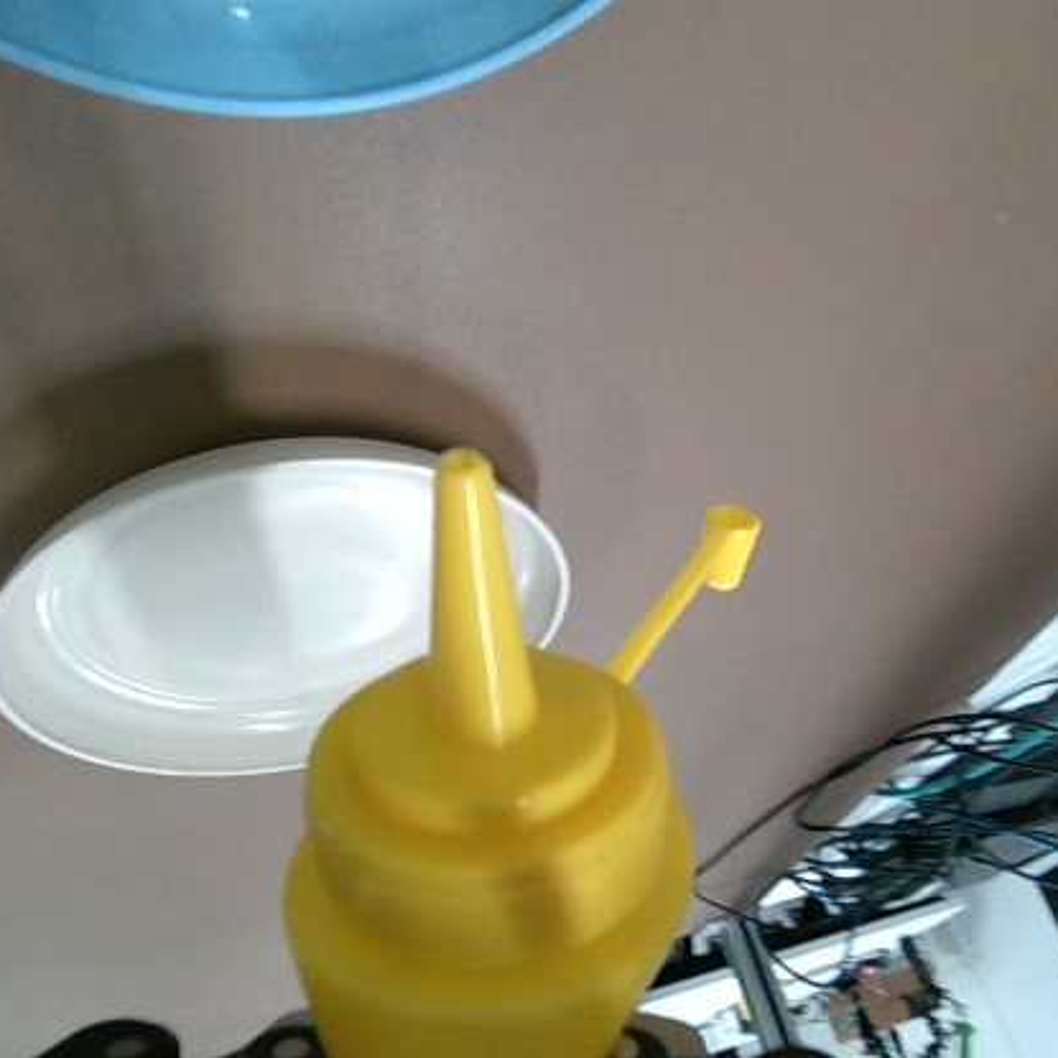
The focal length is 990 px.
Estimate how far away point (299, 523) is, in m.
0.330
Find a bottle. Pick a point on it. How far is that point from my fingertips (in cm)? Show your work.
Where the fingertips would meet: at (525, 975), depth ≈ 16.4 cm
Bottle: at (490, 868), depth ≈ 8.8 cm
Forward = object depth - fingertip depth = 8.8 - 16.4 = -7.6 cm
Right of the fingertips ≈ 0.2 cm
Down from the fingertips ≈ -3.7 cm
Distance = sqrt(forward^2 + right^2 + down^2) = sqrt((-7.6)^2 + 0.2^2 + (-3.7)^2) = 8.5 cm
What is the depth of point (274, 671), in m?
0.406
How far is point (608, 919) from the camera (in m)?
0.095
